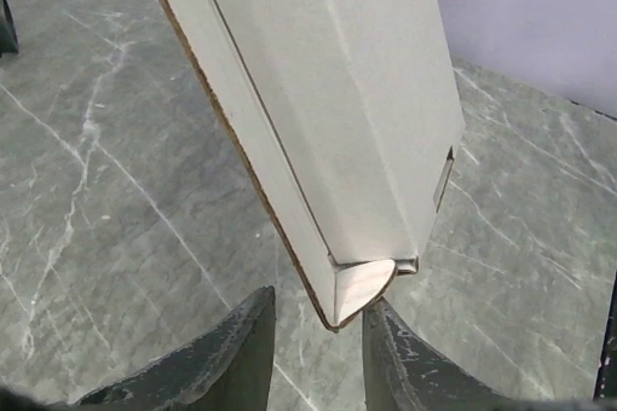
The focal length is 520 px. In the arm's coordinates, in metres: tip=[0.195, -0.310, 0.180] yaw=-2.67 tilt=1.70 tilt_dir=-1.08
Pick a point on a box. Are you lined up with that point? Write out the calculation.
Box: pixel (307, 18)
Spot straight below the gripper: (318, 297)
Error right in the picture ≈ -0.012 m
Error up in the picture ≈ 0.009 m
Picture right, in the arm's axes = (cos(yaw), sin(yaw)) = (cos(-2.67), sin(-2.67)) = (-0.891, -0.454)
Picture up, in the arm's axes = (-sin(yaw), cos(yaw)) = (0.454, -0.891)
Move = error right × picture right + error up × picture up = -0.012 × (-0.891, -0.454) + 0.009 × (0.454, -0.891) = (0.015, -0.003) m
New position = tip + move = (0.195, -0.310) + (0.015, -0.003) = (0.210, -0.313) m
Distance to move = √(0.015² + (-0.003)²) = 0.015 m
Lined up (within 0.02 m)? 0.015 < 0.02, so yes
